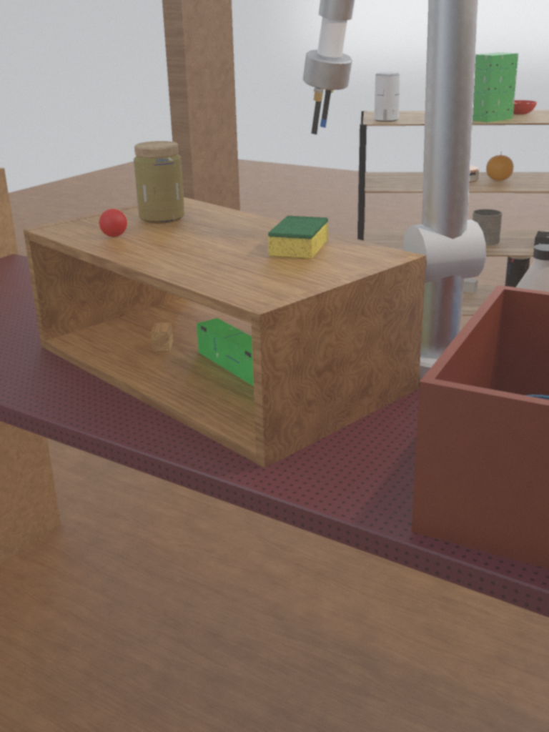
Which is closer to the camera if you compare the sponge at (x=298, y=236) and the jar at (x=159, y=181)? Return JSON.
Answer:
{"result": "sponge"}
Estimate the distance from the camera to the spot at (x=466, y=305). In metres, please. Return JSON.
Answer:
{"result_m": 2.42}
distance from the ball at (x=113, y=222) to the sponge at (x=298, y=236)? In metres, please. Return JSON.
Answer:
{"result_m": 0.28}
Does the spot at (x=249, y=226) or the spot at (x=512, y=280) sit farther from the camera? Return JSON.
Answer:
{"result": "spot at (x=512, y=280)"}
Estimate the extra distance from the camera to the spot at (x=224, y=208) compared with the spot at (x=452, y=324). In metres, please. Return JSON.
Answer:
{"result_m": 0.19}
Roughly how far is the spot at (x=452, y=324) from the jar at (x=159, y=181) in the actual scene? In metres, please. Return JSON.
Answer:
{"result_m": 0.47}
From the camera, how far is the ball at (x=113, y=222)? In metres, please. Return JSON.
Answer:
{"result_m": 1.15}
Please give distance of the spot at (x=466, y=305) from the spot at (x=224, y=208). In metres, please. Return JSON.
Answer:
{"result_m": 1.29}
